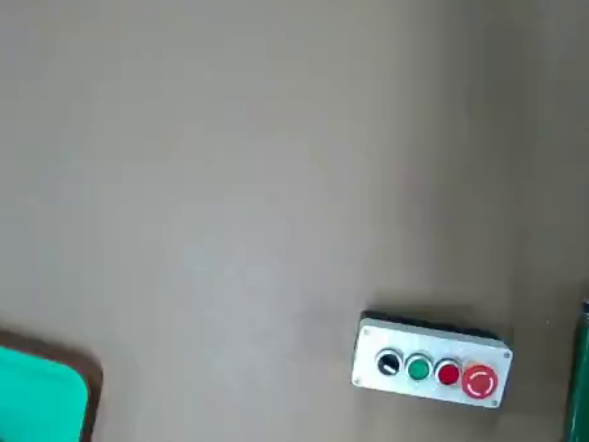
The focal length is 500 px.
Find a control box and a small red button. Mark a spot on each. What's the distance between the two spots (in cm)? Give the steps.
Control box: at (404, 357), depth ≈ 55.4 cm
Small red button: at (479, 383), depth ≈ 54.5 cm
Difference in the image plane ≈ 8.5 cm
Depth difference = 55.4 - 54.5 = 0.9 cm
Straight-line distance = sqrt(difference in the image plane^2 + depth difference^2) = sqrt(8.5^2 + 0.9^2) = 8.5 cm
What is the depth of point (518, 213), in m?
0.584
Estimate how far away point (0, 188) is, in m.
0.578
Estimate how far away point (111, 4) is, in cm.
53.6
